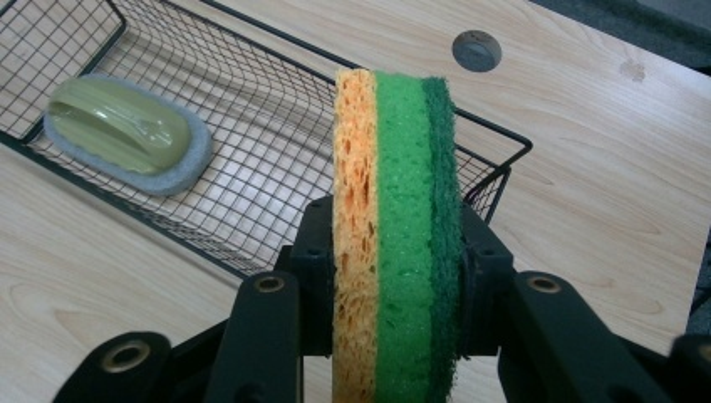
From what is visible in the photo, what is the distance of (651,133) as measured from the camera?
13.35 inches

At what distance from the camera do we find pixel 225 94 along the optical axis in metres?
0.34

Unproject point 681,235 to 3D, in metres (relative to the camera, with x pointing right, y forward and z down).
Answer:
(0.283, 0.313, 0.030)

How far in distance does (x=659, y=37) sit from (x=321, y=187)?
1414 millimetres

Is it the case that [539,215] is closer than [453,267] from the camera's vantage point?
No

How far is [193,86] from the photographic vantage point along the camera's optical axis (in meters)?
0.34

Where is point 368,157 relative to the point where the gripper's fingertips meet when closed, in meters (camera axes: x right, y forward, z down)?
(-0.006, -0.037, -0.016)

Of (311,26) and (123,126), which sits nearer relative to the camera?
(123,126)

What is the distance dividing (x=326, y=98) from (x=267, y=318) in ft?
0.98

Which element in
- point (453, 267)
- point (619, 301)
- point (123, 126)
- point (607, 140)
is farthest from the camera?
point (607, 140)

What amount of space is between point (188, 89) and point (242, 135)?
0.229ft

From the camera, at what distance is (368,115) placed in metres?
0.08

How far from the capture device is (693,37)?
1165mm

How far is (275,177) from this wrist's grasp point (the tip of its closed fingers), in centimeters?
22.0

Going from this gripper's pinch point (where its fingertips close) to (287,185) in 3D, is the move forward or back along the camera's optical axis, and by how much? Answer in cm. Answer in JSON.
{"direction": "forward", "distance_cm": 20.2}

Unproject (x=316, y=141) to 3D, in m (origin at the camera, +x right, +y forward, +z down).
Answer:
(-0.035, 0.326, -0.053)

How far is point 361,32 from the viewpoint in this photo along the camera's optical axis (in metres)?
0.36

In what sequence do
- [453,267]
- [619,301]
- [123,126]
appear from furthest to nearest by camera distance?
[619,301] > [123,126] > [453,267]

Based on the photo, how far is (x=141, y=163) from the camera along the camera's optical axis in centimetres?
28.3

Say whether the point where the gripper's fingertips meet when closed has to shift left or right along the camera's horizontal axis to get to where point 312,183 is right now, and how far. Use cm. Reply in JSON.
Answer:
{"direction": "left", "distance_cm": 4.5}

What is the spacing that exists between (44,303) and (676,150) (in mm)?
557

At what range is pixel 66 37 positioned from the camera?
1.145 ft

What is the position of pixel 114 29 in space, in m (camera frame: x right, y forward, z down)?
(-0.232, 0.350, -0.166)

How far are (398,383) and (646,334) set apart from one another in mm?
320

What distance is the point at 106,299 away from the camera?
0.933 ft

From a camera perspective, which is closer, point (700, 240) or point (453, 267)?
point (453, 267)

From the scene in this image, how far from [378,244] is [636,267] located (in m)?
0.33
